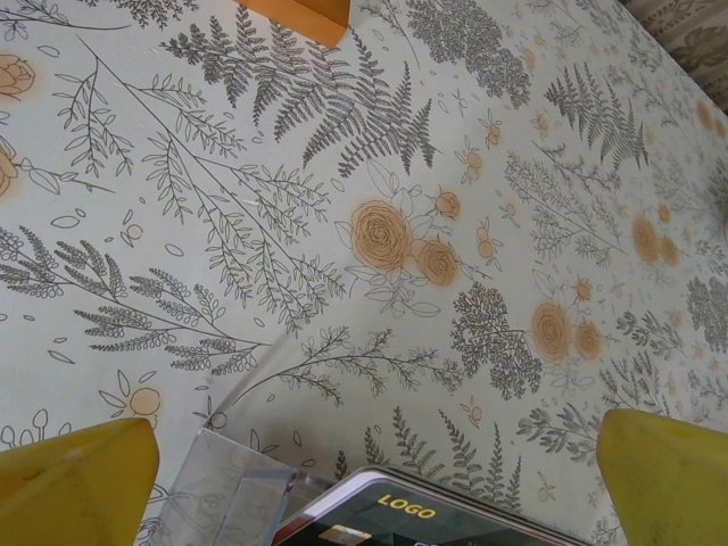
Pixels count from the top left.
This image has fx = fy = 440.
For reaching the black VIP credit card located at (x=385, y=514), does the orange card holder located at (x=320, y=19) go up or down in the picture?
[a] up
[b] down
b

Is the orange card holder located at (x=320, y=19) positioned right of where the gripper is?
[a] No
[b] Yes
a

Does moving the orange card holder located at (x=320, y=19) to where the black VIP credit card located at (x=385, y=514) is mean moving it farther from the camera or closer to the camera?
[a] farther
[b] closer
b

